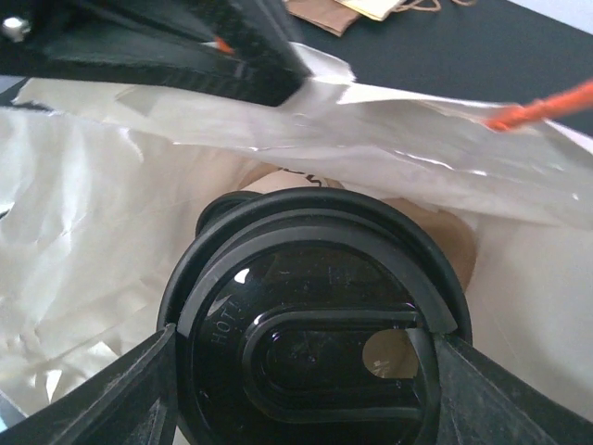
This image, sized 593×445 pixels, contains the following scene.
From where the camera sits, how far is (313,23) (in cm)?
53.5

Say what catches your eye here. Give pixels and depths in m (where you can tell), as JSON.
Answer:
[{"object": "brown tray", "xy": [456, 246]}, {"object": "held coffee cup", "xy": [315, 324], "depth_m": 0.094}]

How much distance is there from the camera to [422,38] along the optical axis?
1.674ft

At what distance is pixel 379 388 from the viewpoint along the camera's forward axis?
0.306 ft

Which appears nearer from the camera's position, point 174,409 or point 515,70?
point 174,409

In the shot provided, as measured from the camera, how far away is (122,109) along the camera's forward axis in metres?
0.119

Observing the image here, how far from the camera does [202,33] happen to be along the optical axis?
93 millimetres

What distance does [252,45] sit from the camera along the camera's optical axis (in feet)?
0.292

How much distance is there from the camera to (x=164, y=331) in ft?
0.291

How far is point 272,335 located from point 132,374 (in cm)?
3.6

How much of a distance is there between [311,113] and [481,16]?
0.561 meters

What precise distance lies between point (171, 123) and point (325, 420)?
0.104 meters

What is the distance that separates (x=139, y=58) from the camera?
0.089 m

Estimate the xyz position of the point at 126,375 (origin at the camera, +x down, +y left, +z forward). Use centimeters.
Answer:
(2.9, 3.2, 6.8)

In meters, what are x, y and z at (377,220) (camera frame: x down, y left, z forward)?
(-0.001, -0.024, 0.104)

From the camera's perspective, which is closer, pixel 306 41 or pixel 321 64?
pixel 321 64

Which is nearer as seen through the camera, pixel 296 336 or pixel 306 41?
pixel 296 336

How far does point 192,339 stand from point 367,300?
45 mm
